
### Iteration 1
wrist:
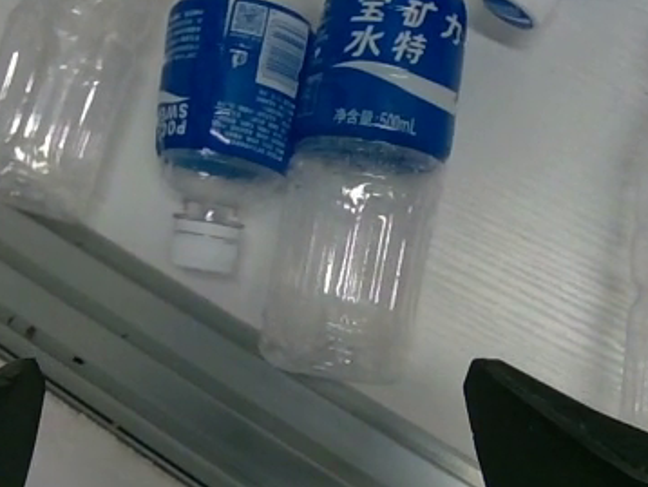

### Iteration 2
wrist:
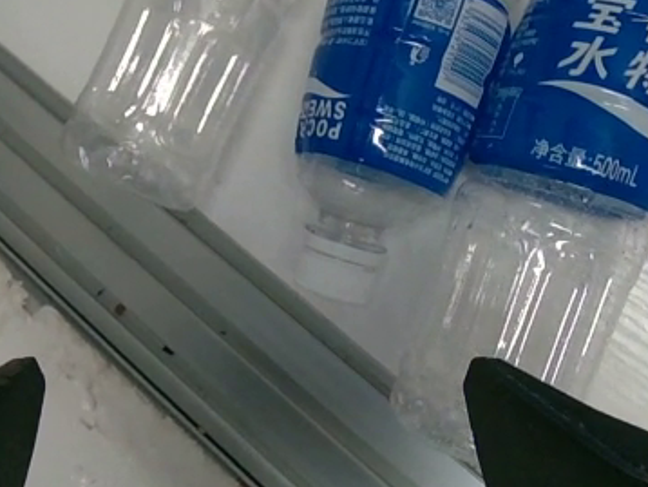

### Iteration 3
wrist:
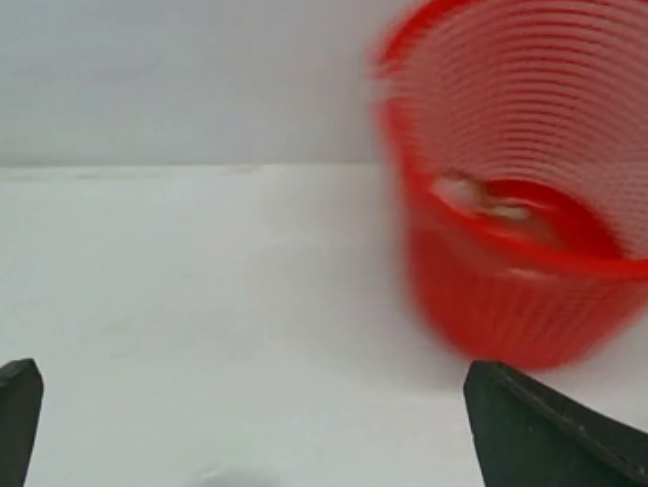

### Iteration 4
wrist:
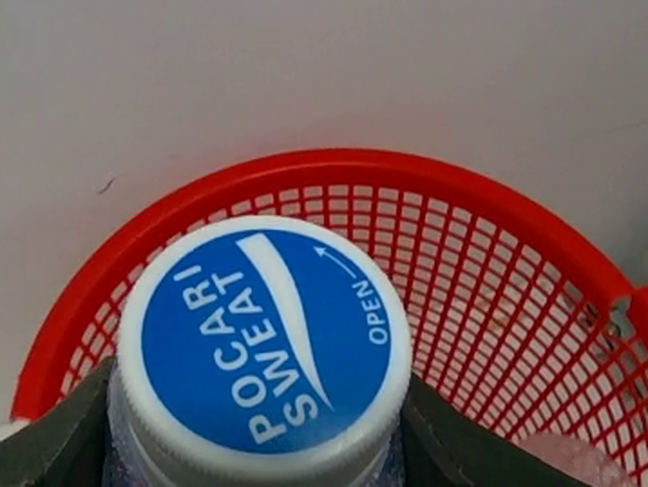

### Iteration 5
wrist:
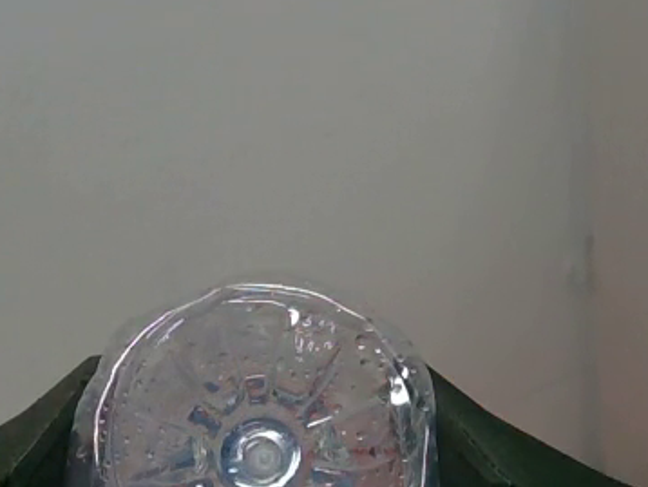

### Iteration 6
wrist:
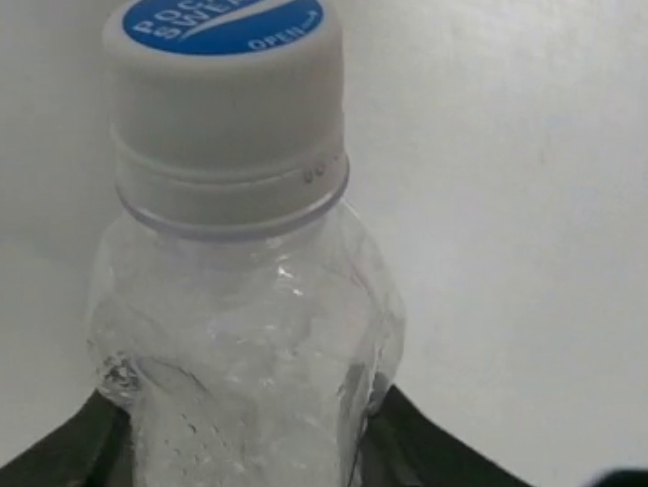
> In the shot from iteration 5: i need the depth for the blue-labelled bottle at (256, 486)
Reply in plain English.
By my estimate, the blue-labelled bottle at (256, 486) is 108 millimetres from the camera.
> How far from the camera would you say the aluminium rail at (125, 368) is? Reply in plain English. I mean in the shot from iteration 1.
The camera is separated from the aluminium rail at (125, 368) by 346 millimetres.
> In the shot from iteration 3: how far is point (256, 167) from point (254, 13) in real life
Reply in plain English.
The actual distance between point (254, 13) and point (256, 167) is close to 176 millimetres.
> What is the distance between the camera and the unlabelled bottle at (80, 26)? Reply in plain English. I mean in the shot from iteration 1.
The distance between the camera and the unlabelled bottle at (80, 26) comes out to 332 millimetres.
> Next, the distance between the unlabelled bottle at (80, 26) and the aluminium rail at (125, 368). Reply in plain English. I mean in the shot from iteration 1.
The straight-line distance between the unlabelled bottle at (80, 26) and the aluminium rail at (125, 368) is 167 millimetres.
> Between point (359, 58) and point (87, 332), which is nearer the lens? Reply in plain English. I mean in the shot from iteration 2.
Of point (87, 332) and point (359, 58), the one in front from the camera's view is point (359, 58).
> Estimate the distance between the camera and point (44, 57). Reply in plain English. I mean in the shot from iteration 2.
The camera is separated from point (44, 57) by 340 millimetres.
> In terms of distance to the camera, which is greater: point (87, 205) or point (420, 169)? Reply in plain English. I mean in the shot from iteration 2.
Of point (87, 205) and point (420, 169), the more remote from the camera is point (87, 205).
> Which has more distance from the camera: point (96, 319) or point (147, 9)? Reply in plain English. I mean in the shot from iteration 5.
Looking at point (147, 9) and point (96, 319), the one further back is point (96, 319).
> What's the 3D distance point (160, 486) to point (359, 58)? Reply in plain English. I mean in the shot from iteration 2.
The distance from point (160, 486) to point (359, 58) is 203 millimetres.
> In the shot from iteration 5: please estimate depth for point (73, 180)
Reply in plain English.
The range from the camera to point (73, 180) is 321 millimetres.
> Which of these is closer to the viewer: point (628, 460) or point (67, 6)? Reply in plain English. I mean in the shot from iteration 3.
Between point (67, 6) and point (628, 460), the nearer to the camera turns out to be point (628, 460).
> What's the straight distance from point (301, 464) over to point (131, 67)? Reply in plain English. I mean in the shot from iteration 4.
The actual distance between point (301, 464) and point (131, 67) is close to 234 millimetres.
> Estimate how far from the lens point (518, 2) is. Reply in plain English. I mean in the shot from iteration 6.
Relative to the camera, point (518, 2) sits at a depth of 192 millimetres.
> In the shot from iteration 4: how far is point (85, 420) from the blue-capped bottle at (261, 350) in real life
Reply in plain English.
The direct distance between the blue-capped bottle at (261, 350) and point (85, 420) works out to 35 millimetres.
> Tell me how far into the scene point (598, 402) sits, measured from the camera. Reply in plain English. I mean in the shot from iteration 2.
The range from the camera to point (598, 402) is 275 millimetres.
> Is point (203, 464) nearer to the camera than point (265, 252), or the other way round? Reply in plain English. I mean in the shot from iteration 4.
Weighing point (265, 252) against point (203, 464) for camera distance, the nearer is point (203, 464).
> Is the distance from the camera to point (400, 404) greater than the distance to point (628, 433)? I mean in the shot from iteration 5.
No
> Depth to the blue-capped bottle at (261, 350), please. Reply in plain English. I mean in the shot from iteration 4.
Seen from the camera, the blue-capped bottle at (261, 350) lies at a depth of 89 millimetres.
